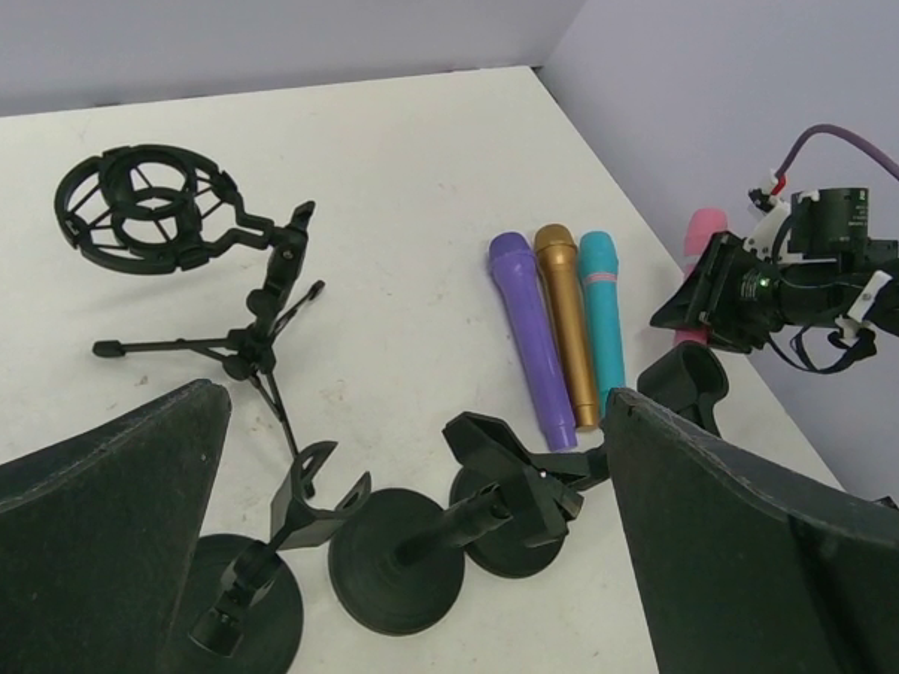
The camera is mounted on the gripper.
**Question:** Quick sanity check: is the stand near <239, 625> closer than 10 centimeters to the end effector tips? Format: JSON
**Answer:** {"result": false}

